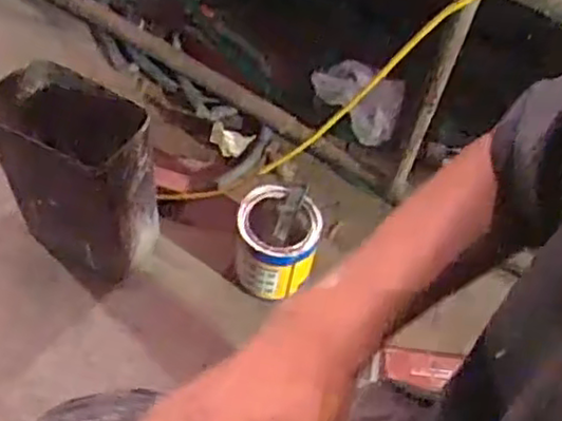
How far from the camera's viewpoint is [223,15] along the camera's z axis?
121.4 cm

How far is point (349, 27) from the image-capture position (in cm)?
113.2

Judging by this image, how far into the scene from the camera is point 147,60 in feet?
3.96

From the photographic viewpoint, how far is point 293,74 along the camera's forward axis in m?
1.17

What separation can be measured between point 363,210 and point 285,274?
0.22 metres

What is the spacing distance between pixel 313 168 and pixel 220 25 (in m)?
0.30

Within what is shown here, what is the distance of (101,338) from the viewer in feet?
3.08

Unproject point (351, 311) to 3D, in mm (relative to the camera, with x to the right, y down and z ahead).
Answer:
(38, 54, 381)

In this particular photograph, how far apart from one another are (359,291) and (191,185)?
69.5cm

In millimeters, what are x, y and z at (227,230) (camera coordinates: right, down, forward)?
(-79, 30, 1060)

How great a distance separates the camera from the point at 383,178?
1.12m

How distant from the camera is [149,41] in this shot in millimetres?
1212

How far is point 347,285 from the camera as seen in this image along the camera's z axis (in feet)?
1.31

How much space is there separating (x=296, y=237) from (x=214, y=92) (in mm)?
337

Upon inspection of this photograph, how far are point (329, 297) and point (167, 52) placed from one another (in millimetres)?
901

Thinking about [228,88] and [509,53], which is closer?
[509,53]

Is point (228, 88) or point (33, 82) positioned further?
point (228, 88)

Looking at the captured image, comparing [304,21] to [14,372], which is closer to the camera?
[14,372]

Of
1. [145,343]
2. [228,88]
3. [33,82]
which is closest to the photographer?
[33,82]

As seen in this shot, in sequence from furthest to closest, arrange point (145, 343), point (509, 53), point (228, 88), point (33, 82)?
point (228, 88) > point (509, 53) > point (145, 343) > point (33, 82)

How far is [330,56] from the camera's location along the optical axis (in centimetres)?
116.2

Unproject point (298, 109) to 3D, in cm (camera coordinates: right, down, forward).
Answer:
(2.8, -16.4, 117.4)

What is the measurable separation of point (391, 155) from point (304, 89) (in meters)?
0.18
